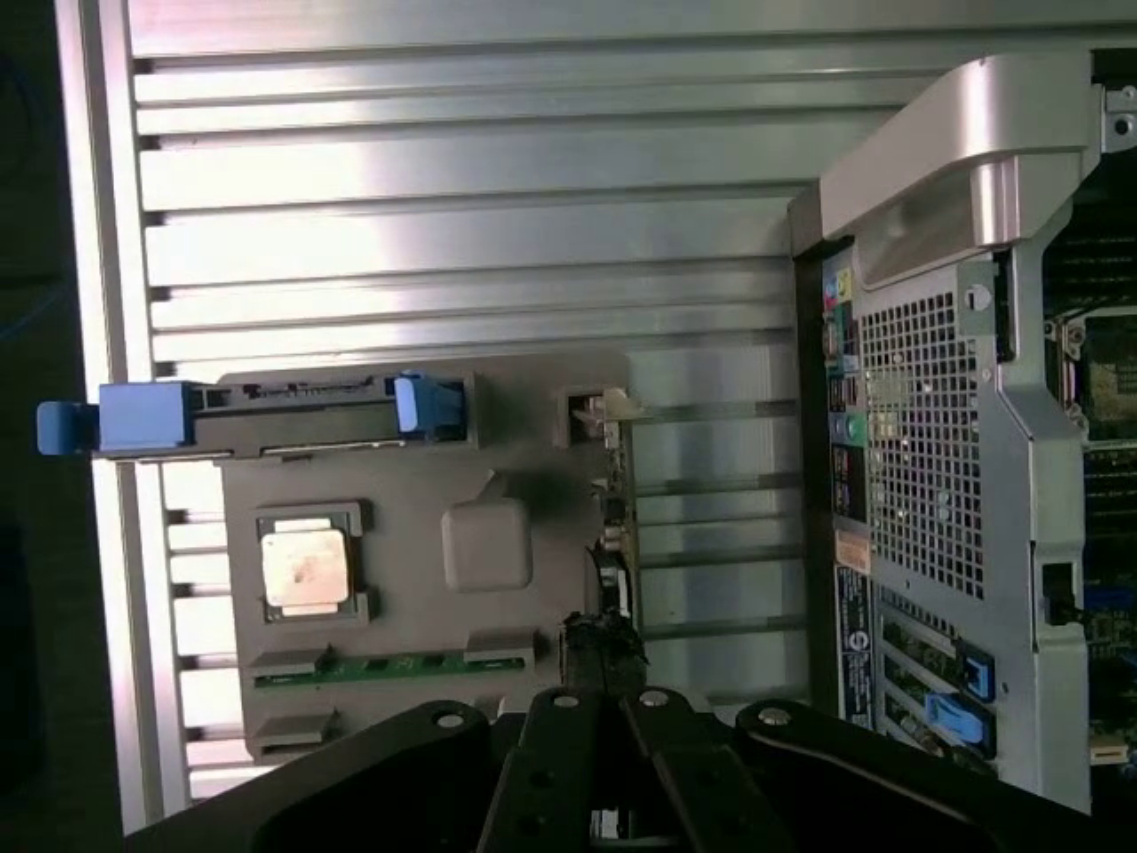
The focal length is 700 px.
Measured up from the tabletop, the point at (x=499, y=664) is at 29mm.
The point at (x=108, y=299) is 0mm above the tabletop.
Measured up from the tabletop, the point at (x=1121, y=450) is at 15mm.
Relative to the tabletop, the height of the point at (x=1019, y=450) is 161mm.
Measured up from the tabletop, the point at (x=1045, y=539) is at 166mm.
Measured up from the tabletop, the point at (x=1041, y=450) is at 166mm.
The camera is 379mm above the tabletop.
